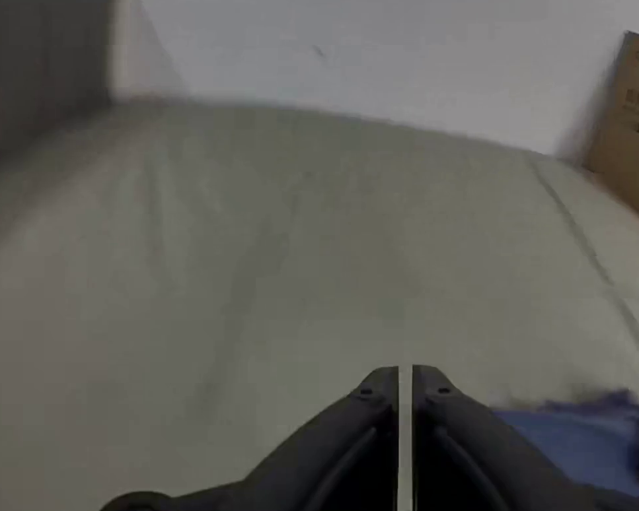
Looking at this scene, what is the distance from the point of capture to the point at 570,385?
1.002 ft

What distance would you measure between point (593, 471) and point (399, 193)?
0.491m

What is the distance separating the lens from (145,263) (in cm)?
39.6

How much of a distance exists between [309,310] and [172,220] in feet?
0.745

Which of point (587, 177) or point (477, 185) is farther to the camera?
point (587, 177)

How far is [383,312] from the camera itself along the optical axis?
0.377m

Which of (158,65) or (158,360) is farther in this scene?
(158,65)

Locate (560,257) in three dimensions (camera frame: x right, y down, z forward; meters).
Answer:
(0.368, 0.010, 0.497)

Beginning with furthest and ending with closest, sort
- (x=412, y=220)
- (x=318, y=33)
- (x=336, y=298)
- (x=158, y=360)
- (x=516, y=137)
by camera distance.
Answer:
(x=516, y=137)
(x=318, y=33)
(x=412, y=220)
(x=336, y=298)
(x=158, y=360)

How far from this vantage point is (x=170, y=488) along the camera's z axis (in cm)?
21.6

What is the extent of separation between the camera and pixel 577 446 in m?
0.243

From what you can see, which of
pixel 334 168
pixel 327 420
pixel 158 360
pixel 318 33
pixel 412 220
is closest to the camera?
pixel 327 420

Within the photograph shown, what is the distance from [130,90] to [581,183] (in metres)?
1.316

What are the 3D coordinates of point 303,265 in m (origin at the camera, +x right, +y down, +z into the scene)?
(-0.018, 0.011, 0.428)

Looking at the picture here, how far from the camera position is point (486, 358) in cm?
33.4

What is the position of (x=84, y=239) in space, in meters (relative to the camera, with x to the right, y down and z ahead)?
(-0.290, -0.011, 0.412)

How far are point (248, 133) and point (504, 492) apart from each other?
2.594 feet

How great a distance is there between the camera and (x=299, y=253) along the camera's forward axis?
44.3 centimetres

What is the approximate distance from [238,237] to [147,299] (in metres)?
0.141

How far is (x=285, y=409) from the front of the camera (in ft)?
0.919

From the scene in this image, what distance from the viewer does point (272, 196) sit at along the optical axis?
1.798ft

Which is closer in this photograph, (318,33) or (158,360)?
(158,360)
